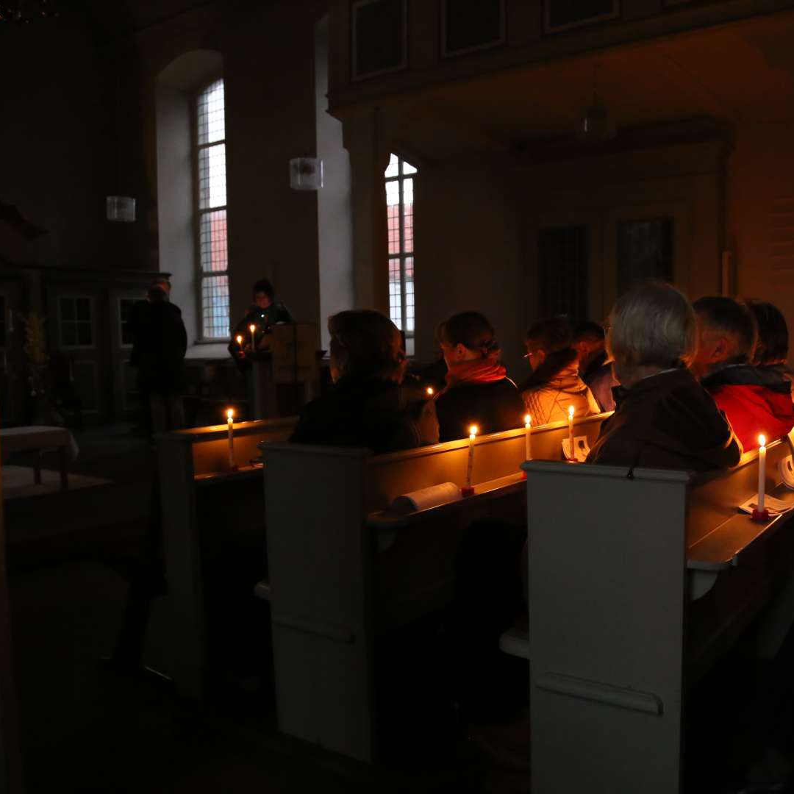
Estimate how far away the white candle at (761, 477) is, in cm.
262.3
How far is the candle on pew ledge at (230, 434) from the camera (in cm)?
365.0
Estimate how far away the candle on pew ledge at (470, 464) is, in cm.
339.5
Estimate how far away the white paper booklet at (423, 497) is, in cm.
294.1
